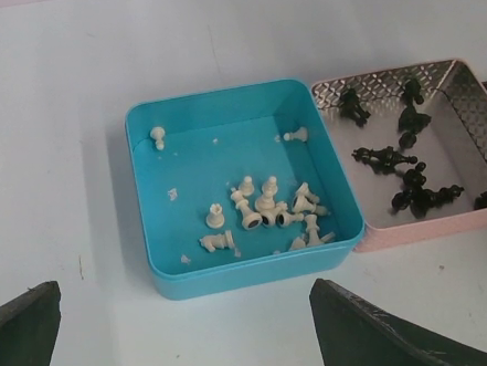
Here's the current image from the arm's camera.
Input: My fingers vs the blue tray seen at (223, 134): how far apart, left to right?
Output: Right: 3.8 cm.
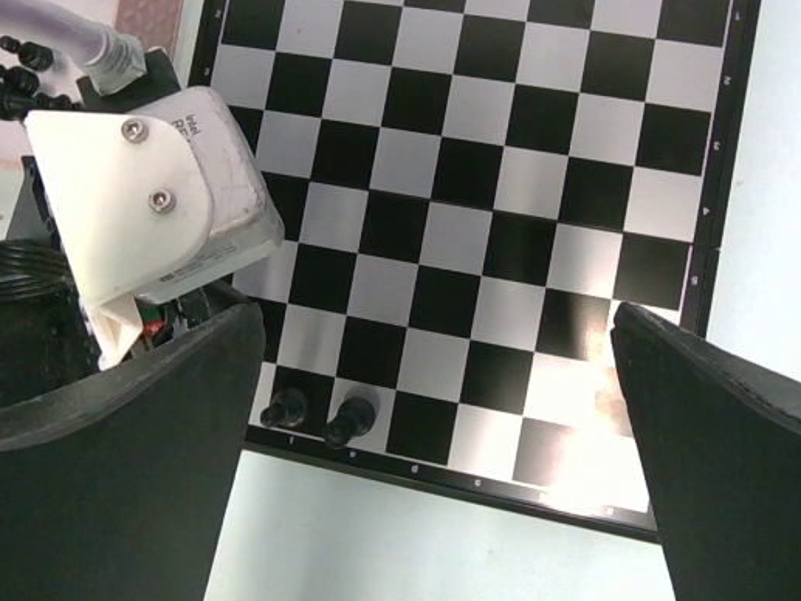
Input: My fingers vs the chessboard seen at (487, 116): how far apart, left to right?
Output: Right: 2.4 cm.
